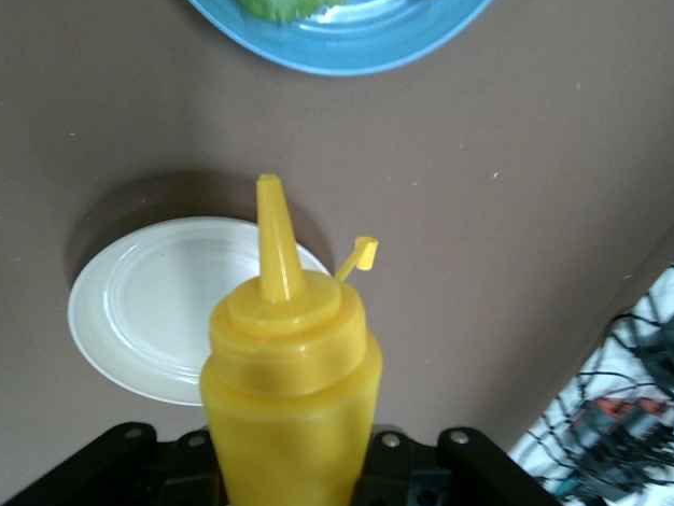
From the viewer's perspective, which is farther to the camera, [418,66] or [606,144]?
[606,144]

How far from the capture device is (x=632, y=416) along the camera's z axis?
512 mm

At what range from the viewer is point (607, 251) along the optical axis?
0.391m

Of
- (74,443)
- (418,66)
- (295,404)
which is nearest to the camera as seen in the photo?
(295,404)

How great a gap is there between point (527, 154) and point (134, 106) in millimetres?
273

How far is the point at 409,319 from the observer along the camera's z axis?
0.395 m

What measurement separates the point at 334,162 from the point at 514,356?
0.320 meters

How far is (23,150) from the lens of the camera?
0.249 meters

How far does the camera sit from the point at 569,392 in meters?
0.512

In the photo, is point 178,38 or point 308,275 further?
point 178,38

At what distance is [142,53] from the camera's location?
232mm

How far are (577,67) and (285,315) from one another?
29.4cm

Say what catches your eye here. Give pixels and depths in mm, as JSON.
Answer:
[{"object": "bottle", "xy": [288, 363], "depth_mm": 88}, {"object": "blue plate", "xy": [350, 44], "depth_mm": 231}]

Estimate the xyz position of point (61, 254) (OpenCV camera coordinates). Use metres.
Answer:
(-0.193, 0.001, 0.292)

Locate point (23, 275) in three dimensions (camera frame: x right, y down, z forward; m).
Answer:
(-0.223, 0.016, 0.296)

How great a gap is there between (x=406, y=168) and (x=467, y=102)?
60 mm

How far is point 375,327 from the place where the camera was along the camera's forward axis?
15.49 inches

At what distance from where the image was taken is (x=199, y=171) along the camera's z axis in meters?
0.275
